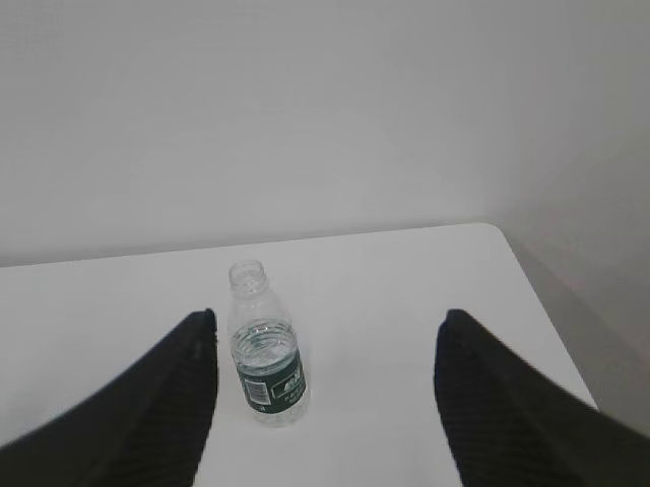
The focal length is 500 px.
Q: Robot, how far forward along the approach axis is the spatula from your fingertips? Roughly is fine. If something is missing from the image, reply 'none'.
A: none
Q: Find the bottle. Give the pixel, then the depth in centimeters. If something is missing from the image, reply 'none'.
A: [266, 350], 43 centimeters
